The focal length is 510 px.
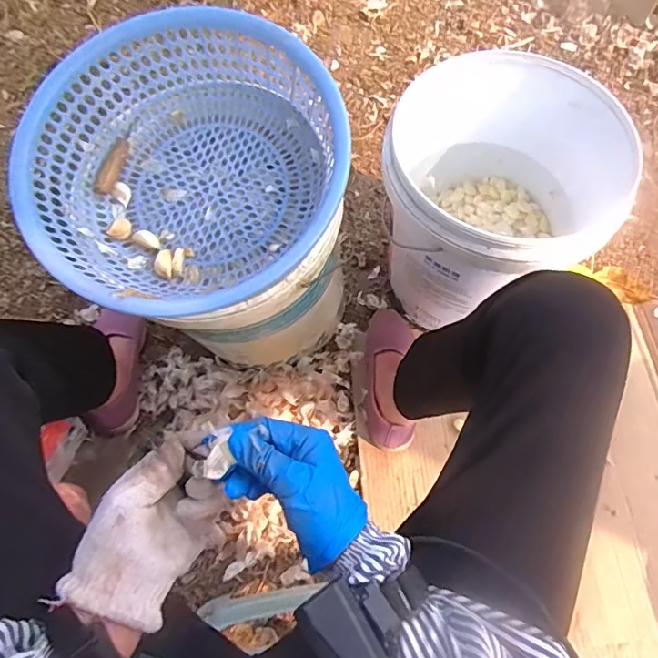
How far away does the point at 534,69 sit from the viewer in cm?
62.2

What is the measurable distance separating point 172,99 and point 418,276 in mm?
405

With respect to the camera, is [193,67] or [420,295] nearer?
[193,67]

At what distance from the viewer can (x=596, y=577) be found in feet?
2.407

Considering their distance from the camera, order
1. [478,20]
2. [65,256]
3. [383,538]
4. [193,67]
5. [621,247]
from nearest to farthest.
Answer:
1. [383,538]
2. [65,256]
3. [193,67]
4. [621,247]
5. [478,20]

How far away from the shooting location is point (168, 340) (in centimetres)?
91.8

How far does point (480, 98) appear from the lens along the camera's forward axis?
25.74 inches

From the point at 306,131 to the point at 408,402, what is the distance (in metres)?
0.379

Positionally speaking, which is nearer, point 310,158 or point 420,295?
point 310,158

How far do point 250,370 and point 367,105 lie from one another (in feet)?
2.029

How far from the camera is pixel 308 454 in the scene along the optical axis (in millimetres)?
395

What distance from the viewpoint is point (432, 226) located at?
57.6 cm

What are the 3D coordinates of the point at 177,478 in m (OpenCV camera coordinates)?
(-0.112, 0.109, 0.408)

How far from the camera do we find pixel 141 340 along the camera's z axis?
883mm

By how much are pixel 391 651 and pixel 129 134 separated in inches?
23.93

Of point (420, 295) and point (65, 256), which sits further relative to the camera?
point (420, 295)

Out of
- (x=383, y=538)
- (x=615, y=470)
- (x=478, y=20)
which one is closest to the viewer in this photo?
(x=383, y=538)

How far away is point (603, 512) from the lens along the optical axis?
0.757 m

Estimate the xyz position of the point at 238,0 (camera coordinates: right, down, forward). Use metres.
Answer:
(-0.209, -0.768, 1.150)

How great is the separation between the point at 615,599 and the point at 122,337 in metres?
0.820

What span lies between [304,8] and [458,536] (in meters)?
1.198

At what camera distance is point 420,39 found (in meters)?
1.116

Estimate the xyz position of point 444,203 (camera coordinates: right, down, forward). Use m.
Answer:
(0.206, -0.223, 0.878)
